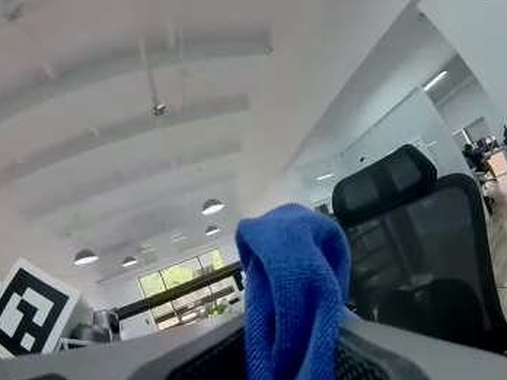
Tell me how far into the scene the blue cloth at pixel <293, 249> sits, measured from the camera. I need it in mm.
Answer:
~79 mm
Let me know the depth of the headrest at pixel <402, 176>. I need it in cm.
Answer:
~64.3 cm
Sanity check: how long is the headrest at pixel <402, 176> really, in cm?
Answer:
~34.6 cm
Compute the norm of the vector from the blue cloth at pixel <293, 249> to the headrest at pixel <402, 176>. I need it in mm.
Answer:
~690 mm
